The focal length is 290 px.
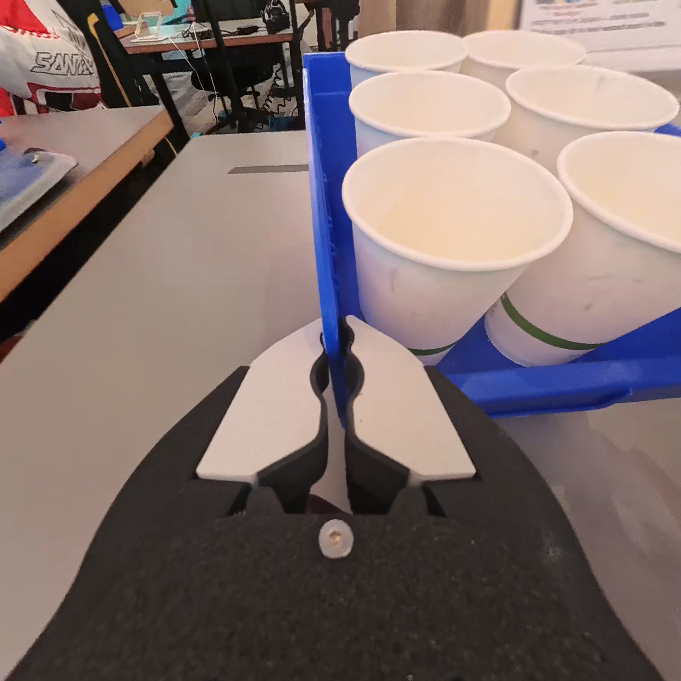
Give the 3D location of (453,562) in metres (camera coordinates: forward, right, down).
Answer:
(0.046, 0.018, 0.036)

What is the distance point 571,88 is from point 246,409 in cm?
26.8

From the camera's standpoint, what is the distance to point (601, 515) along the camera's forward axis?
0.576 feet

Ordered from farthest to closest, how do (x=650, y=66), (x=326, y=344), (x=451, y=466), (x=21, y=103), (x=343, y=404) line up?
1. (x=21, y=103)
2. (x=650, y=66)
3. (x=343, y=404)
4. (x=326, y=344)
5. (x=451, y=466)

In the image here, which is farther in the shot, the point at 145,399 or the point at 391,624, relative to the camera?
the point at 145,399

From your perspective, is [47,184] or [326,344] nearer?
[326,344]

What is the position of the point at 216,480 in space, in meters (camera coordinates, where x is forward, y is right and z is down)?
(0.062, -0.027, 0.030)

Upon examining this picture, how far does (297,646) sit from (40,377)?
34.5 centimetres

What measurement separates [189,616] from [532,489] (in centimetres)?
6.6

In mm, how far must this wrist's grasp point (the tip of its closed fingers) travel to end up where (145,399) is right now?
198

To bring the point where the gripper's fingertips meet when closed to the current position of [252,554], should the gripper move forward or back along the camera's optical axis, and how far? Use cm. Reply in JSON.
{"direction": "back", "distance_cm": 9.6}

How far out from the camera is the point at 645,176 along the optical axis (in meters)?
0.14

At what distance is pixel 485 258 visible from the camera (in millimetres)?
144

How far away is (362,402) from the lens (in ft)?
0.27

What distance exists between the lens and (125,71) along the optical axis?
0.89 metres

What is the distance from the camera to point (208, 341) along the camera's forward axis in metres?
0.27

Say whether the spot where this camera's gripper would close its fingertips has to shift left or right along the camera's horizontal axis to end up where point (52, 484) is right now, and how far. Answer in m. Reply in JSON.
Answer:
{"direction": "left", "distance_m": 0.205}

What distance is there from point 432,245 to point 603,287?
0.257ft

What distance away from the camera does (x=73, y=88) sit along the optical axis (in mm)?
647

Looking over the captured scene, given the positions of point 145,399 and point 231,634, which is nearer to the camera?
point 231,634

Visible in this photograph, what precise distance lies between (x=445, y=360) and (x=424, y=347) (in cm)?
5.1

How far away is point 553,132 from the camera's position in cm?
15.7

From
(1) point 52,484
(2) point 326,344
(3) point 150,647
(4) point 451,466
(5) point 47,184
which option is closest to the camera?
(3) point 150,647

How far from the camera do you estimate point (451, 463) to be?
0.07 meters

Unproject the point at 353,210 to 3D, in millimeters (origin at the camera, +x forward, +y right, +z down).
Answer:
(112, 5, -51)

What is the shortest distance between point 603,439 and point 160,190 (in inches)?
24.56

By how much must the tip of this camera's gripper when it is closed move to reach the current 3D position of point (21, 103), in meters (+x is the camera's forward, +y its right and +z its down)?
(0.541, -0.762, -0.559)
